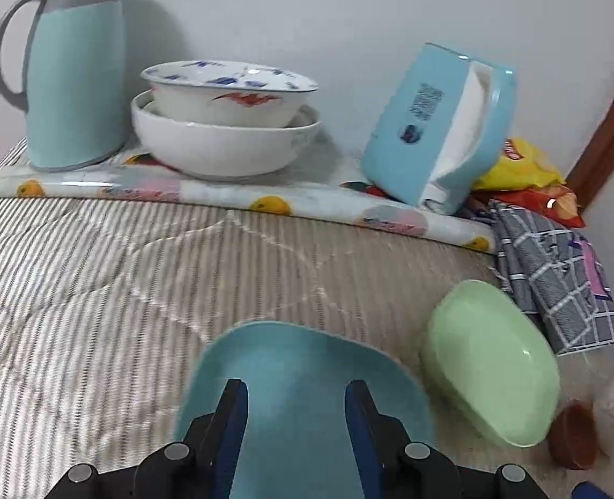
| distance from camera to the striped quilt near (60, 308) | 18.4 centimetres |
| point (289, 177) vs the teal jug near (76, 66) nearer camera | The teal jug near (76, 66) |
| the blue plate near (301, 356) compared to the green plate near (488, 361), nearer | The blue plate |
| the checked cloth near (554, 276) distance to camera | 28.8 centimetres |
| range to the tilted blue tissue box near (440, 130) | 32.0 centimetres |
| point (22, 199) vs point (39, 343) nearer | Point (39, 343) |
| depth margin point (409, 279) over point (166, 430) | 14.6 centimetres |
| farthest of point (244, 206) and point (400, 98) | Point (400, 98) |
